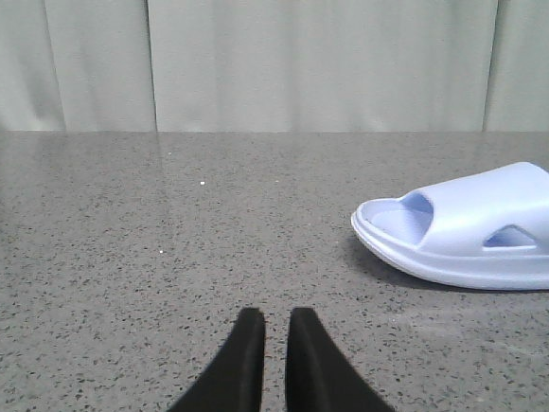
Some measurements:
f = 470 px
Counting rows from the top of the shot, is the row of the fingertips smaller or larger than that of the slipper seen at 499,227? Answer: larger
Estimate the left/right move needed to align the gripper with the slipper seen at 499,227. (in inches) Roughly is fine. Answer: 5 inches right
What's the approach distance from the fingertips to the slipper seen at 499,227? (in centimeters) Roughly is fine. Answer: 15 centimeters
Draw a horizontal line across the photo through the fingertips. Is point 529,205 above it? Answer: yes
